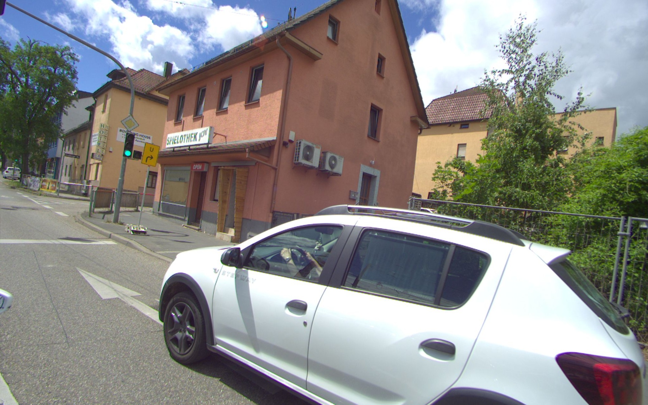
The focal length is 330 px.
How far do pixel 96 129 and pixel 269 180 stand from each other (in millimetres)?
24893

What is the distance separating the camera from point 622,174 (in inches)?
233

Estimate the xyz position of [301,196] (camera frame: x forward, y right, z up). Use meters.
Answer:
(11.54, -0.83, 0.51)

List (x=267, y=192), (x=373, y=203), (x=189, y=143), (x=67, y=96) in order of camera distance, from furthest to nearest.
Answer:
1. (x=67, y=96)
2. (x=373, y=203)
3. (x=189, y=143)
4. (x=267, y=192)

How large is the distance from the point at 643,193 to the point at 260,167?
9.34 meters

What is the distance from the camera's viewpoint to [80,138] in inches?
1277

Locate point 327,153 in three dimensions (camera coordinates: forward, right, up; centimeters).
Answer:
(1158, 7, 196)

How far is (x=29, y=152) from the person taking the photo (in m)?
29.3

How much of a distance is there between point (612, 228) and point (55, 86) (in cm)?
4028

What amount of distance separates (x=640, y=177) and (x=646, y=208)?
618 mm

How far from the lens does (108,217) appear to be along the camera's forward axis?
13844 millimetres

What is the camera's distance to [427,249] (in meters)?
2.04

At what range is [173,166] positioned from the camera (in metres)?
16.0

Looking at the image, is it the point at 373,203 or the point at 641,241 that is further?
the point at 373,203

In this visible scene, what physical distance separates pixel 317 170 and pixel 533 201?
22.2 feet

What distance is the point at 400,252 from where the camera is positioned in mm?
2141

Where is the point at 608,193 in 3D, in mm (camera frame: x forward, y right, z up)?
(5844, 4969, 297)

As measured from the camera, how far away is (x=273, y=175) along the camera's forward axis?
1063cm

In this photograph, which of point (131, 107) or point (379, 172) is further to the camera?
point (131, 107)

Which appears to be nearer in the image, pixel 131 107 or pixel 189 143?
pixel 189 143

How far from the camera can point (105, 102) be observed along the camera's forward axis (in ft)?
87.8

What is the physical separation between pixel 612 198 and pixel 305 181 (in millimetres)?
8178

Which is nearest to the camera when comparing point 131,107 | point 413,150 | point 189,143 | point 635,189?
point 635,189
